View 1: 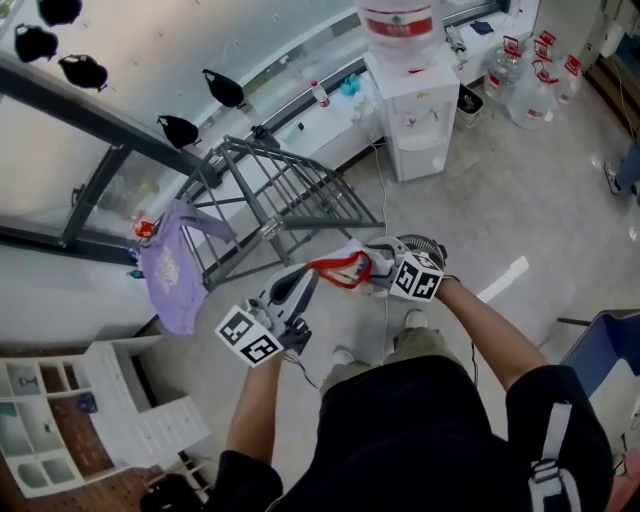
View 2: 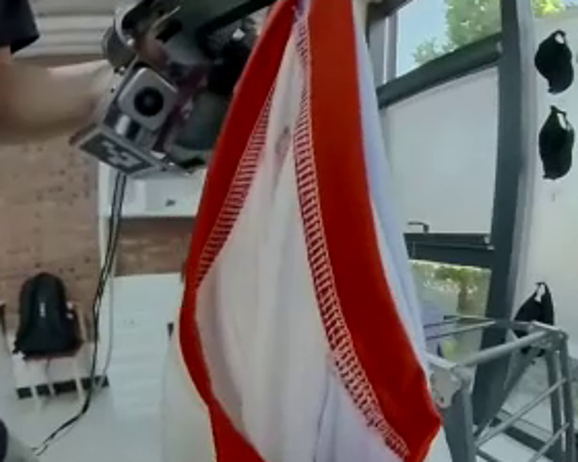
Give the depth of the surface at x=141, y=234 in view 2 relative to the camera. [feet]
7.7 ft.
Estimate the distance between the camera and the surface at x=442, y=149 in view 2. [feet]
4.4 ft.
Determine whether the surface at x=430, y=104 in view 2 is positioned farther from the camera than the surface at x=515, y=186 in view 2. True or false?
True.
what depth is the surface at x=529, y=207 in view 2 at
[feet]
3.1 ft.
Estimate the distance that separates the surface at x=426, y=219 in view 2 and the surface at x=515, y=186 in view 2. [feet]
1.6 ft.
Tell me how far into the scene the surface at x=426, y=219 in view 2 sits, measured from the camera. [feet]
4.6 ft.
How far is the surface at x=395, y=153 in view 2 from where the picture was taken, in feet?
5.4 ft.
